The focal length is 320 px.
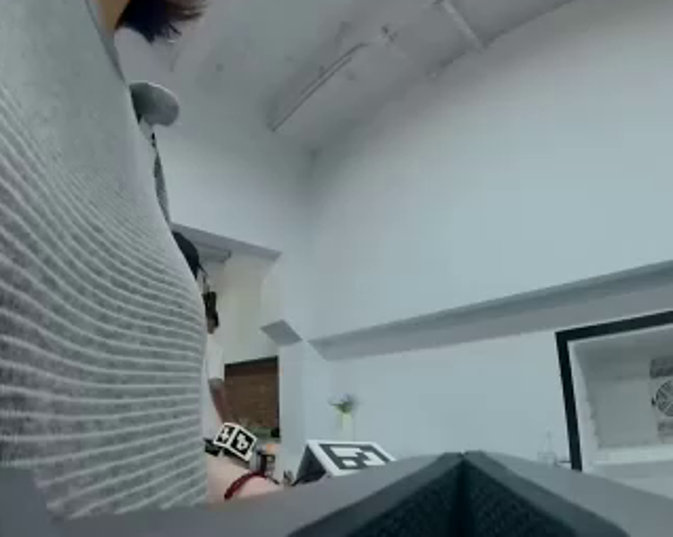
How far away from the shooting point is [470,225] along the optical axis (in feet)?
4.73

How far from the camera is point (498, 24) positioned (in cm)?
153.2

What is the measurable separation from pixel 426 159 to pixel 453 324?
98.3 centimetres

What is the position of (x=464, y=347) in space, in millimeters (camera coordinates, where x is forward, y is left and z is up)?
(1427, -603, -387)

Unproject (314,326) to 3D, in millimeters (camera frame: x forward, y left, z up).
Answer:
(2366, 169, -415)

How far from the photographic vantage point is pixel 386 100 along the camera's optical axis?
234.5 cm

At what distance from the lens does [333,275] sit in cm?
229.7

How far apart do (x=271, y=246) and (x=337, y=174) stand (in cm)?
75.2

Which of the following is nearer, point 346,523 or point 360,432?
point 346,523

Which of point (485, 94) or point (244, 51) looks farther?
point (244, 51)

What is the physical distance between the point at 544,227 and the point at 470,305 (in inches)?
19.22

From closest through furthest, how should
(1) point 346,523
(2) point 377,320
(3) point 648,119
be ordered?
(1) point 346,523 → (3) point 648,119 → (2) point 377,320

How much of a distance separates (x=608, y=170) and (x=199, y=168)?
259.9 cm

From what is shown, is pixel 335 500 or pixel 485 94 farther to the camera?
pixel 485 94

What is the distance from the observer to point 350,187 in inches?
94.35

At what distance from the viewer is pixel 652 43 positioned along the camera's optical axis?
2.690ft

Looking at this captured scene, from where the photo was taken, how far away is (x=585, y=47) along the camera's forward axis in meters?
1.10

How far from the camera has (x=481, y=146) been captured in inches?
58.83

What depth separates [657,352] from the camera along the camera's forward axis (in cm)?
42.9

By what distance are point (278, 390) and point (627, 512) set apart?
2868 mm

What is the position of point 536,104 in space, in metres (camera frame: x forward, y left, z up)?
(1.274, -0.903, 0.845)

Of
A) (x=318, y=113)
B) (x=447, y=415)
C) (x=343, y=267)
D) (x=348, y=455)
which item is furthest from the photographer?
(x=318, y=113)

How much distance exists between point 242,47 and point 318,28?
2.017ft
